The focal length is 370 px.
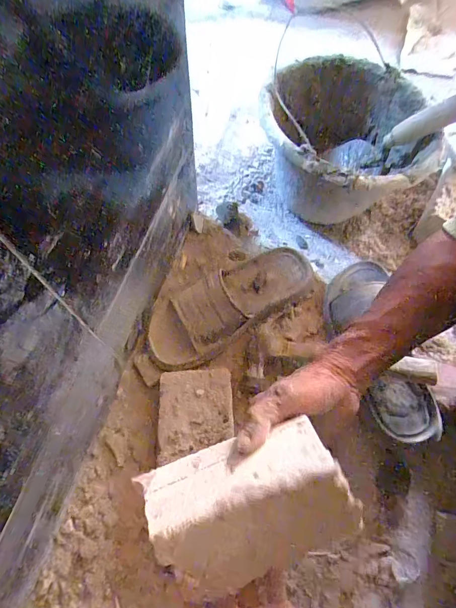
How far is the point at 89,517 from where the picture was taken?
0.439 meters

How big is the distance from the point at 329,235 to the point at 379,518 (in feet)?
1.394

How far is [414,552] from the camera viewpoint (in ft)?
1.449

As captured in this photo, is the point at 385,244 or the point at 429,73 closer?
the point at 385,244

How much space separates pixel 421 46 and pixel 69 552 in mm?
1215

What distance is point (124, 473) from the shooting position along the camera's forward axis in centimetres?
46.6

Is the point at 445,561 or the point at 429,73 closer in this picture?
the point at 445,561

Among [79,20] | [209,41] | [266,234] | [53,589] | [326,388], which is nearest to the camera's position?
[326,388]

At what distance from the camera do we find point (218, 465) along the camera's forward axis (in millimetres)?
278

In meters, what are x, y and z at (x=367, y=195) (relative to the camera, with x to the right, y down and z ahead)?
(0.222, -0.174, 0.583)

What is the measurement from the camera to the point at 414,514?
457mm

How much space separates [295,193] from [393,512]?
1.609ft

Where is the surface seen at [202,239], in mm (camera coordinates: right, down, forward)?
(-43, -108, 610)

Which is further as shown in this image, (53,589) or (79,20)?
(53,589)

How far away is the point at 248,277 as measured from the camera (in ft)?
1.877

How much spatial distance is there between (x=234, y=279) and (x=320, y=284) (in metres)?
0.144

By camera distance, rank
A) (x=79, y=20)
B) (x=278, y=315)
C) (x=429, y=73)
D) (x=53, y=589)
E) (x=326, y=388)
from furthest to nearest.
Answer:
1. (x=429, y=73)
2. (x=278, y=315)
3. (x=53, y=589)
4. (x=79, y=20)
5. (x=326, y=388)

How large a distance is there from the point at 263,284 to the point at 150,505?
37.3cm

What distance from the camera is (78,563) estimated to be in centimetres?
42.0

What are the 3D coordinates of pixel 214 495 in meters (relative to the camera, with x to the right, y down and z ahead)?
(-0.009, 0.132, 0.253)

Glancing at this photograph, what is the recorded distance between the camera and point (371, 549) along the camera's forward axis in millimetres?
447

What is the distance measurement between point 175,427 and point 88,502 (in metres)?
0.140

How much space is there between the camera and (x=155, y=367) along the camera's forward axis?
49.4 cm
